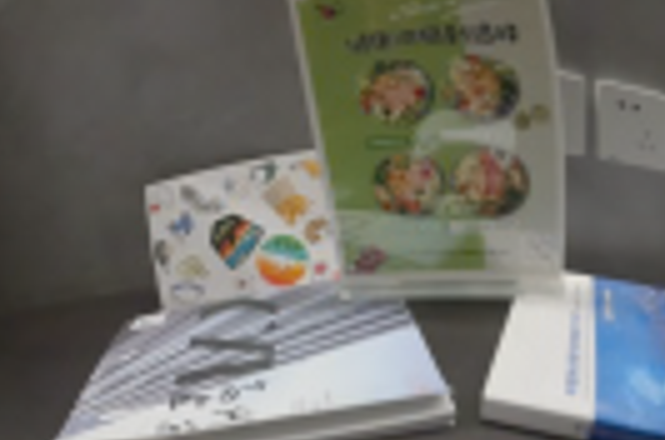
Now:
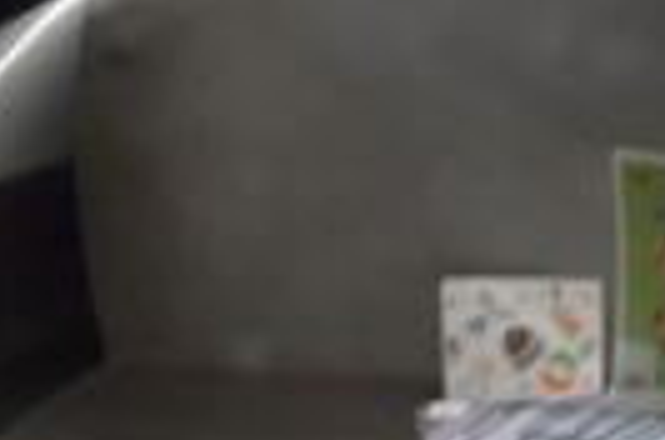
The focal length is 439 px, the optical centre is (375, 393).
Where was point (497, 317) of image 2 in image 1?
[202, 212]
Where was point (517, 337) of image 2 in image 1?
[226, 229]
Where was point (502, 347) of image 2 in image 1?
[211, 243]
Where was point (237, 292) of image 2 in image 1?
[28, 237]
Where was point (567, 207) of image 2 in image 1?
[277, 73]
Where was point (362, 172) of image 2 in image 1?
[92, 102]
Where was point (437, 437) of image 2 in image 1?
[114, 352]
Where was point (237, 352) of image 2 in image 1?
[39, 291]
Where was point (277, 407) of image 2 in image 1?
[41, 340]
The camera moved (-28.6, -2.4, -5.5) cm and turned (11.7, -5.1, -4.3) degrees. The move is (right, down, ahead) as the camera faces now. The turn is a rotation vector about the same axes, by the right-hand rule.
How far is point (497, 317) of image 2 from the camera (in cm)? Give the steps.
In image 1: (202, 212)
Lens distortion: too large to triangulate
Estimated depth ~ 52.0 cm
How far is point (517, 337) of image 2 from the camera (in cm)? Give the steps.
In image 1: (226, 229)
Lens distortion: too large to triangulate
Estimated depth ~ 52.2 cm
